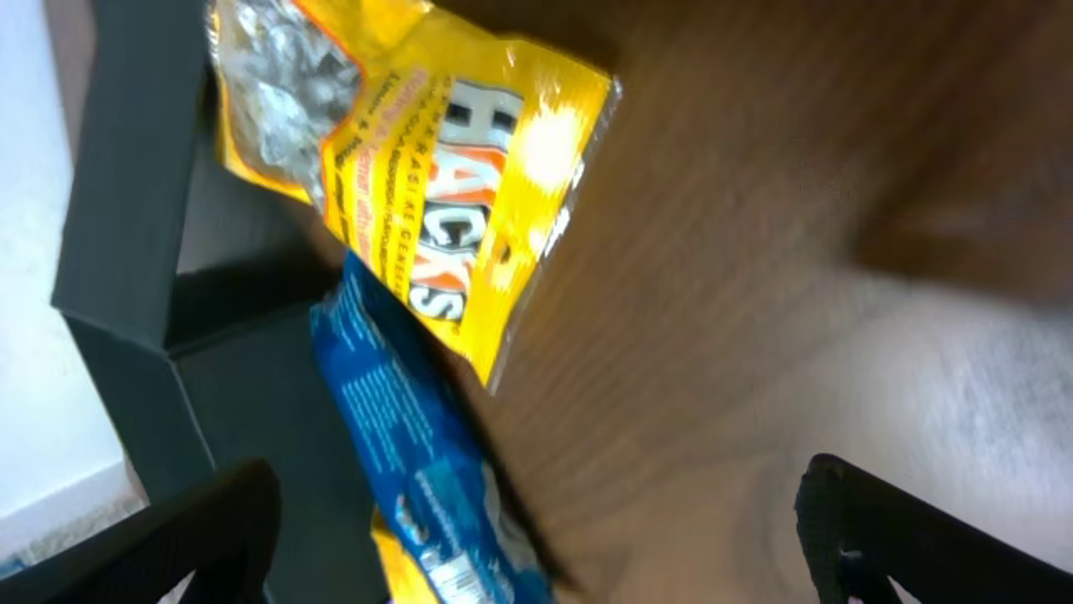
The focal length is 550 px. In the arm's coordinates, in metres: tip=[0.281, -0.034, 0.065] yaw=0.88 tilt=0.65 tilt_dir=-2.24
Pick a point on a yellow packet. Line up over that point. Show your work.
Yellow packet: at (419, 123)
Spot straight below the gripper: (701, 332)
Gap right in the picture ≈ -0.075 m
Gap up in the picture ≈ 0.052 m
Picture right, in the arm's axes = (cos(yaw), sin(yaw)) = (cos(0.88), sin(0.88)) = (0.637, 0.771)
Picture up, in the arm's axes = (-sin(yaw), cos(yaw)) = (-0.771, 0.637)
Move = gap right * picture right + gap up * picture up = -0.075 * (0.637, 0.771) + 0.052 * (-0.771, 0.637) = (-0.088, -0.025) m
New position = tip + move = (0.281, -0.034) + (-0.088, -0.025) = (0.193, -0.059) m
Length of the move = sqrt((-0.088)^2 + (-0.025)^2) = 0.091 m
Lined up already (within 0.02 m)? 0.091 >= 0.02, so no
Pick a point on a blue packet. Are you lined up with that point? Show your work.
Blue packet: at (430, 472)
Spot straight below the gripper: (701, 332)
Gap right in the picture ≈ -0.089 m
Gap up in the picture ≈ -0.081 m
Picture right, in the arm's axes = (cos(yaw), sin(yaw)) = (cos(0.88), sin(0.88)) = (0.637, 0.771)
Picture up, in the arm's axes = (-sin(yaw), cos(yaw)) = (-0.771, 0.637)
Move = gap right * picture right + gap up * picture up = -0.089 * (0.637, 0.771) + (-0.081) * (-0.771, 0.637) = (0.006, -0.120) m
New position = tip + move = (0.281, -0.034) + (0.006, -0.120) = (0.287, -0.154) m
Length of the move = sqrt(0.006^2 + (-0.120)^2) = 0.120 m
Lined up (within 0.02 m)? 0.120 >= 0.02, so no
